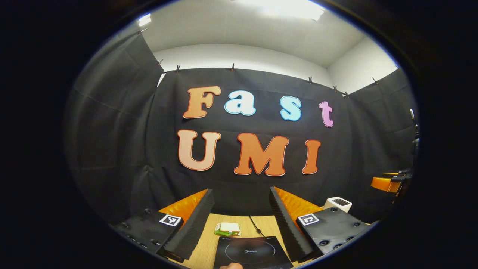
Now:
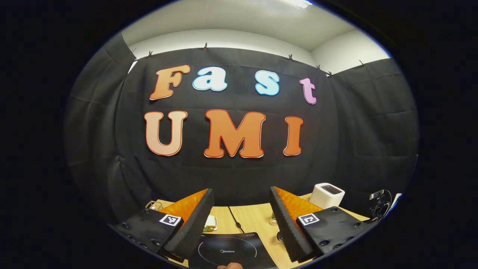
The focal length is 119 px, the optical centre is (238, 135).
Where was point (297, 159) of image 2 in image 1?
[313, 177]
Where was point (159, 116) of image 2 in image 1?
[193, 134]
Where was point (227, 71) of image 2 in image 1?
[255, 96]
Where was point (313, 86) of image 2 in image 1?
[330, 109]
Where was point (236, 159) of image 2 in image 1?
[261, 177]
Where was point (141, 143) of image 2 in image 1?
[172, 156]
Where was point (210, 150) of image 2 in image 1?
[239, 168]
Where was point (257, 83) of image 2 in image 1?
[281, 108]
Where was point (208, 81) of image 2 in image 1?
[239, 105]
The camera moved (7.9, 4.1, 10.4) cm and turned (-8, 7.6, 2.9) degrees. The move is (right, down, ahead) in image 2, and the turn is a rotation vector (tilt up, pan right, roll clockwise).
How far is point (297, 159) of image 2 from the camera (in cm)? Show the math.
Same point in image 1: (313, 177)
Lens distortion: too large to triangulate
Estimated depth ~ 77.4 cm
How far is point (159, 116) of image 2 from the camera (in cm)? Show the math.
Same point in image 1: (193, 134)
Lens distortion: too large to triangulate
Estimated depth ~ 61.5 cm
